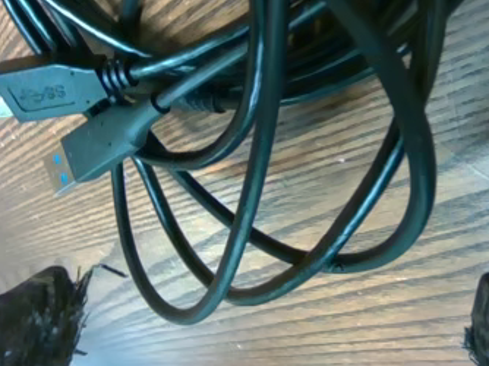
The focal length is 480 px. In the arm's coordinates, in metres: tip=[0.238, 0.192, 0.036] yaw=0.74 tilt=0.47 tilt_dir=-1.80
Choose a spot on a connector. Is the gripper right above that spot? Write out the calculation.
Connector: pixel (109, 136)
Going straight down, the gripper lands at: (351, 147)
Error right in the picture: about -0.058 m
Error up in the picture: about 0.007 m
Picture right, in the arm's axes = (cos(yaw), sin(yaw)) = (cos(0.74), sin(0.74)) = (0.738, 0.674)
Picture up, in the arm's axes = (-sin(yaw), cos(yaw)) = (-0.674, 0.738)
Move = error right * picture right + error up * picture up = -0.058 * (0.738, 0.674) + 0.007 * (-0.674, 0.738) = (-0.048, -0.034) m
Goal = tip + move = (0.238, 0.192) + (-0.048, -0.034) = (0.190, 0.158) m
Distance to move = sqrt((-0.048)^2 + (-0.034)^2) = 0.059 m
Lined up (within 0.02 m)? 0.059 >= 0.02, so no
